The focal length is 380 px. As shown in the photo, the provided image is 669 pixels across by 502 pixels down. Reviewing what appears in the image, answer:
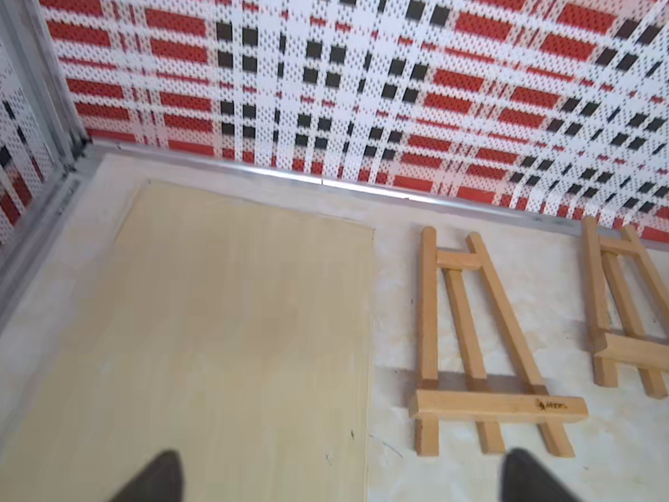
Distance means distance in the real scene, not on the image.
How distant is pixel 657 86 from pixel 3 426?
0.818 meters

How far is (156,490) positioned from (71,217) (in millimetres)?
492

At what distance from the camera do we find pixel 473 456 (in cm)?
40.1

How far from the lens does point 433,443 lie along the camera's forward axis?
38.4 cm

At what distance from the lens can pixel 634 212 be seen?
26.87 inches

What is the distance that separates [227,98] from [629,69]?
533mm

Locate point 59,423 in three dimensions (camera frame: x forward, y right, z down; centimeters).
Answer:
(34.1, -24.0, 14.1)

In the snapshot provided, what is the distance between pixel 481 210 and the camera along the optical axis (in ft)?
2.174

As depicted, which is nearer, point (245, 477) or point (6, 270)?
point (245, 477)

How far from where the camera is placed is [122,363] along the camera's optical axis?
37.7 centimetres

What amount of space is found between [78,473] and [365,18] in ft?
1.690

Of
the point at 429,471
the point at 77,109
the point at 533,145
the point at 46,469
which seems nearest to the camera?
the point at 46,469

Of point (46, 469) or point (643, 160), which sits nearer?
point (46, 469)

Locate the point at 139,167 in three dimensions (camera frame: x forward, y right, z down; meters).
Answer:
(0.543, -0.270, -0.110)

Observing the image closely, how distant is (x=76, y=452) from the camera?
1.091 ft

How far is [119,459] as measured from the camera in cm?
33.6

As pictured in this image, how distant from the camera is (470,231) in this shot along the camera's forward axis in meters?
0.597

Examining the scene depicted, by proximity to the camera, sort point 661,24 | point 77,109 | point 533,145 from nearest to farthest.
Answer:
point 661,24, point 77,109, point 533,145

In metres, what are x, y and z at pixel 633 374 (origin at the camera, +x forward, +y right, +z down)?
(0.499, 0.393, 0.151)

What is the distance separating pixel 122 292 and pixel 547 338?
1.706 ft

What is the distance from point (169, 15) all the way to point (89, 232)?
10.18 inches

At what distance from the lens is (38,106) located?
0.500 meters
